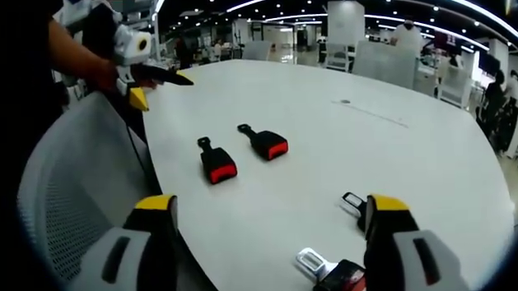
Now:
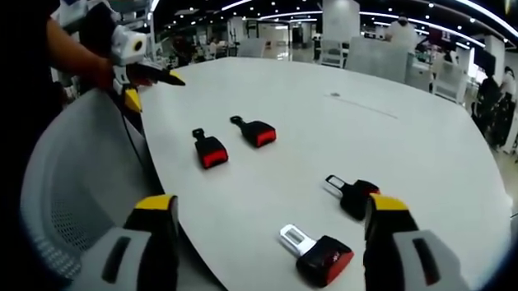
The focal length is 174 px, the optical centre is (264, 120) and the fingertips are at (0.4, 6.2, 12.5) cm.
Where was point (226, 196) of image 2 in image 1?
[235, 215]
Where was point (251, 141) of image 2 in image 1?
[261, 154]
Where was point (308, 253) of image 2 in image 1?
[326, 278]
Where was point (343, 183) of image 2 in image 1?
[361, 201]
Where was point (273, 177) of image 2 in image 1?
[286, 195]
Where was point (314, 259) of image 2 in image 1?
[332, 284]
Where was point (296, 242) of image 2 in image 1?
[313, 266]
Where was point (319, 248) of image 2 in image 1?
[337, 272]
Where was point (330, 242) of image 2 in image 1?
[349, 266]
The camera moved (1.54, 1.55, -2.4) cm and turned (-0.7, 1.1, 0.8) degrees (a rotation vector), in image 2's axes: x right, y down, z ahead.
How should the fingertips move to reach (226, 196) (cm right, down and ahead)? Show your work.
Same point in image 1: (235, 215)
Lens distortion: too large to triangulate
Depth by eye ≈ 23.4 cm
Right of the camera ≈ -5.6 cm
Down from the camera ≈ 11.2 cm
Offset = (right, down, depth) − fingertips = (-5.6, 11.2, 23.4) − (0.4, 6.2, 12.5) = (-6.0, 5.0, 10.9) cm
Between the fingers? no
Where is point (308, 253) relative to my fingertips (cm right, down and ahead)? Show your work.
Same point in image 1: (326, 278)
Lens distortion: too large to triangulate
Depth by eye ≈ 13.3 cm
Right of the camera ≈ 4.4 cm
Down from the camera ≈ 13.4 cm
Offset = (right, down, depth) − fingertips = (4.4, 13.4, 13.3) − (0.4, 6.2, 12.5) = (4.0, 7.2, 0.8) cm
Between the fingers? no
